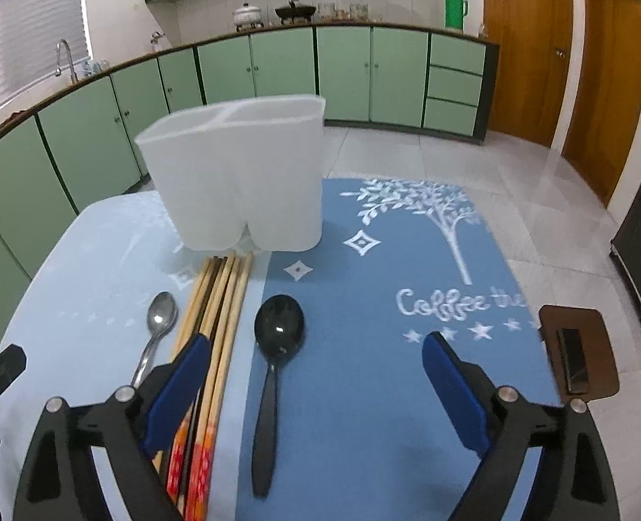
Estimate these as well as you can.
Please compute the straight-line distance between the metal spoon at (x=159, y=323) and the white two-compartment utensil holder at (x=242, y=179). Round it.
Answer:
13cm
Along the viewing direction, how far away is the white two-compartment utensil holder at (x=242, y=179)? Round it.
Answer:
20cm
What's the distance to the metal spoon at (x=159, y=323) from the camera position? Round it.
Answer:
20cm
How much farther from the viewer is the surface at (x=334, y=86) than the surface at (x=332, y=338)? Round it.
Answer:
147cm
